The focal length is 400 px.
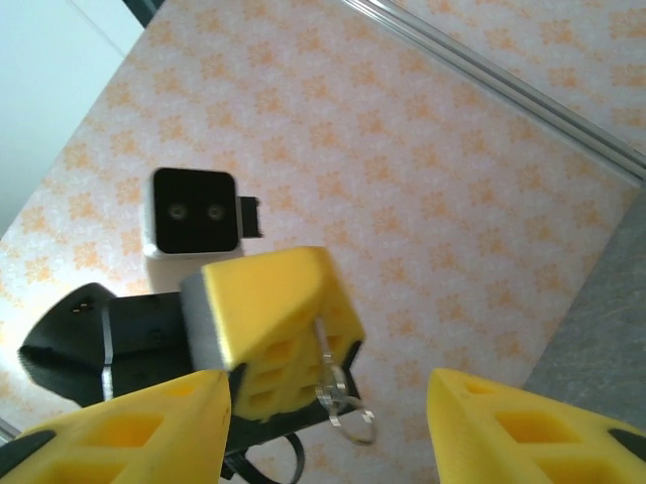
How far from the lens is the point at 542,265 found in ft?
2.362

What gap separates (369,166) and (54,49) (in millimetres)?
2332

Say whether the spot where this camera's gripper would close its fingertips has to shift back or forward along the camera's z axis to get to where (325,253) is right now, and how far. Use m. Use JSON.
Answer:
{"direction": "forward", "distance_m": 0.026}

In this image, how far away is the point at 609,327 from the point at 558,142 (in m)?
0.358

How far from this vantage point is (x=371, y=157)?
737 mm

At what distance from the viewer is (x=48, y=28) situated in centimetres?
213.5

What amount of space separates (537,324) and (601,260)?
0.152m

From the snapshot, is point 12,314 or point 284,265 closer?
point 284,265

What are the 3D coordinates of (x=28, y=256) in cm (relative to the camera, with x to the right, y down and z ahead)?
(-54.7, 3.3, 71.7)

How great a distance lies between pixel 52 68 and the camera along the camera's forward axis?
7.213 feet

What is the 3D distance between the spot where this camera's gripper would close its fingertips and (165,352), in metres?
0.093

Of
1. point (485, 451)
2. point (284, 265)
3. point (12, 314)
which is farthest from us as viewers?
point (12, 314)

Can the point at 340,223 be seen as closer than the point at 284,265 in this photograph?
No

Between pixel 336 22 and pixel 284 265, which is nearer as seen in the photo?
pixel 284 265

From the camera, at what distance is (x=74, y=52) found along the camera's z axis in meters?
2.186

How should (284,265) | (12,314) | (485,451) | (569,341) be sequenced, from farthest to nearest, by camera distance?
(12,314) > (569,341) > (284,265) > (485,451)

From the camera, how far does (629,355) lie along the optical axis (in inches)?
19.42

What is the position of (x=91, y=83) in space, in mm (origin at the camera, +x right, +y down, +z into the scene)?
(-1358, -897, 2251)

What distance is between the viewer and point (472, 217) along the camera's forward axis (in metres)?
0.727

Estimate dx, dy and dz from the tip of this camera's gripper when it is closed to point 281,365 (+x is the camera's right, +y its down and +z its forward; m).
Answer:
(-0.014, 0.004, 0.027)

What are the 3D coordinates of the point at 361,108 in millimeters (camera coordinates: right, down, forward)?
(66, -246, 744)

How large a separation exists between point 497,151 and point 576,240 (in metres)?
0.220

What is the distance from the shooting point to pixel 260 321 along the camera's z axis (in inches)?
4.40

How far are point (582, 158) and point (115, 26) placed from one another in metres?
2.421

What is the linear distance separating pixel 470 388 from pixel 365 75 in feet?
2.469

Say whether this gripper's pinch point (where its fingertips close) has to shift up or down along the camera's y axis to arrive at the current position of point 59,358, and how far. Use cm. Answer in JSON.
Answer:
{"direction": "down", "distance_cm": 2.8}

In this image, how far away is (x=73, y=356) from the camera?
0.207 m
